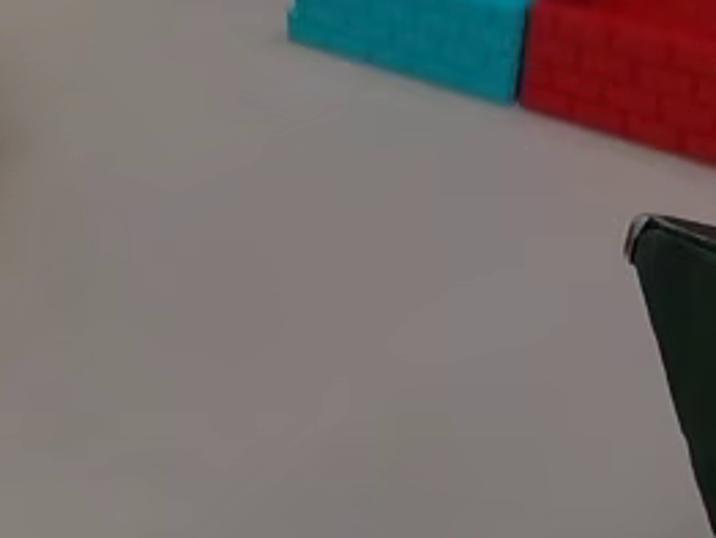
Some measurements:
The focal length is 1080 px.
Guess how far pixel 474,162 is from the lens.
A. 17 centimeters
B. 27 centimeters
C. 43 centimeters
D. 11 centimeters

B

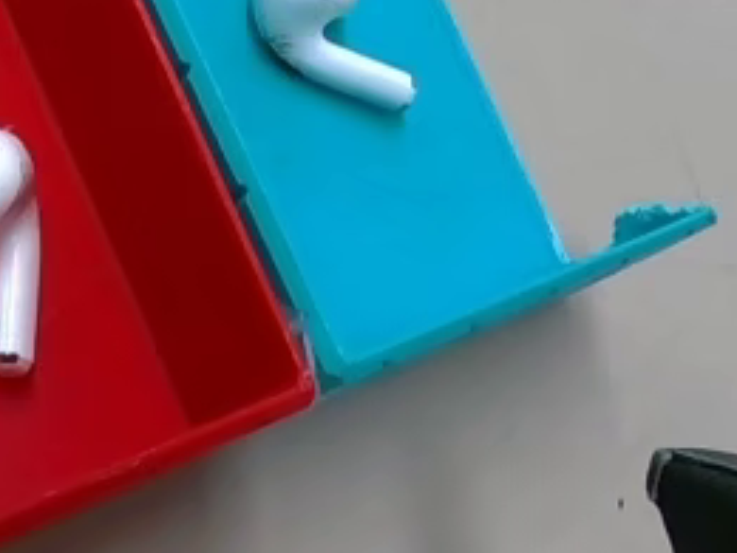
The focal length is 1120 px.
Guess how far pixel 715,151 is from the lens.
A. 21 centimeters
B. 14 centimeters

A

